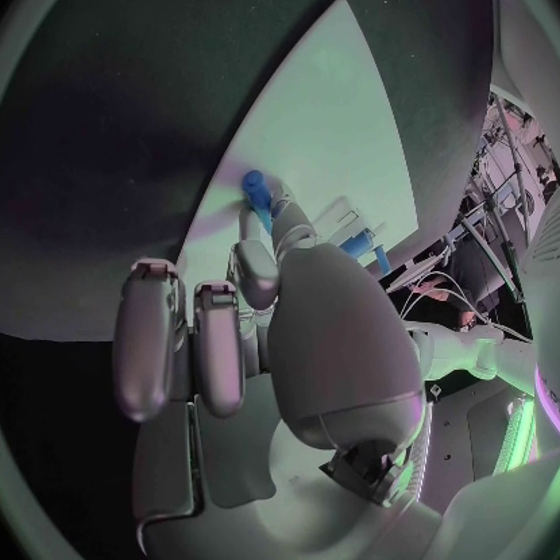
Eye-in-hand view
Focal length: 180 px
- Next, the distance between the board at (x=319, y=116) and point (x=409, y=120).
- around 87 millimeters
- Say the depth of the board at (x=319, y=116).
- around 86 millimeters
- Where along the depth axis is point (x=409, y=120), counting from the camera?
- around 99 millimeters
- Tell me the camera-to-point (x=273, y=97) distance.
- around 71 millimeters
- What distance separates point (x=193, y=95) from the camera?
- around 61 millimeters
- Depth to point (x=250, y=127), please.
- around 81 millimeters
